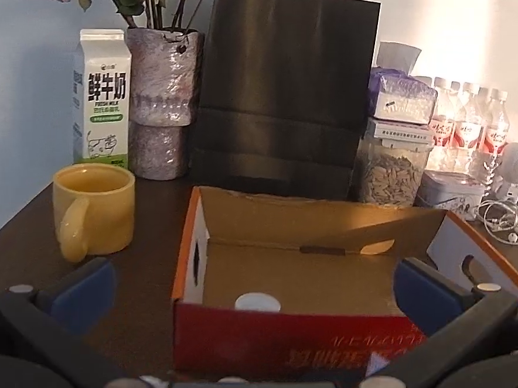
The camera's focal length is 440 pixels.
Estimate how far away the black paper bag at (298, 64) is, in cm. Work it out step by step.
True span: about 25.2 cm
Edges: (203, 52), (368, 74)
Apparent span = sqrt((368 - 203)^2 + (74 - 52)^2) = 166 px
Distance = focal length * true span / apparent span = 440 * 25.2 / 166 = 66.8 cm
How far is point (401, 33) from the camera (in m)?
0.740
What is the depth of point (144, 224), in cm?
54.7
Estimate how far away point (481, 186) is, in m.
0.687
